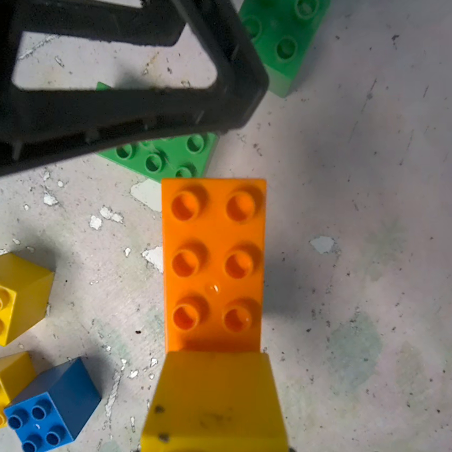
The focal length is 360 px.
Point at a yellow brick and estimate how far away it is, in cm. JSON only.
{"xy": [214, 427], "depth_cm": 7.8}
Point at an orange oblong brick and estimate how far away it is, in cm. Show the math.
Position in the image: (214, 259)
Edge pixels: (164, 265), (263, 265)
Size in the image = 263 - 164 = 99 px
Real size ≈ 3.0 cm
Distance from the camera = focal length × real size / size in the image = 360 × 3.0 / 99 = 10.9 cm
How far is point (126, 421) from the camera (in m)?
0.242
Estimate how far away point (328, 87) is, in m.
0.187
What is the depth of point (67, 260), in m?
0.222
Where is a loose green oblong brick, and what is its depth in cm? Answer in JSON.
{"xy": [163, 158], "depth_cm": 18.3}
